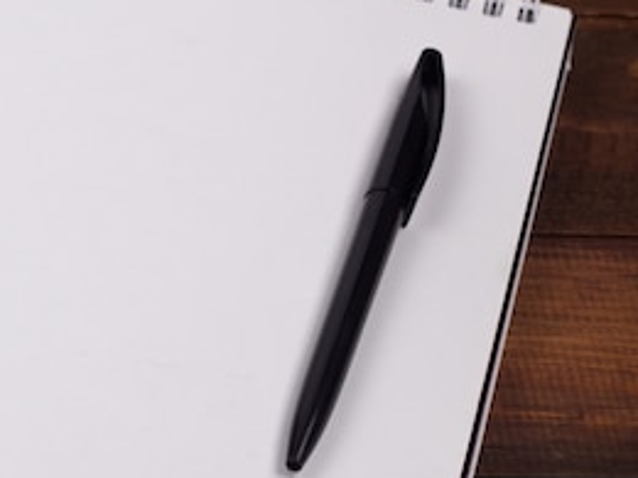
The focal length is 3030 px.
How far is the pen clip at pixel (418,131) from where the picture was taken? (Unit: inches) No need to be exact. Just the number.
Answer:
29
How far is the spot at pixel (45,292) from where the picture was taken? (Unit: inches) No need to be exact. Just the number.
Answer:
28
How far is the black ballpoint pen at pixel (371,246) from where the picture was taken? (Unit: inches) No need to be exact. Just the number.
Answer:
28
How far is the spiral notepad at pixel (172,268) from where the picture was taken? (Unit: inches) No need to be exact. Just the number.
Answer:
28
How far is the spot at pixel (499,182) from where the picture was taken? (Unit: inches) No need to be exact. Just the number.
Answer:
29
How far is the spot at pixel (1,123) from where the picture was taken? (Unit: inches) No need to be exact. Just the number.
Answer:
29
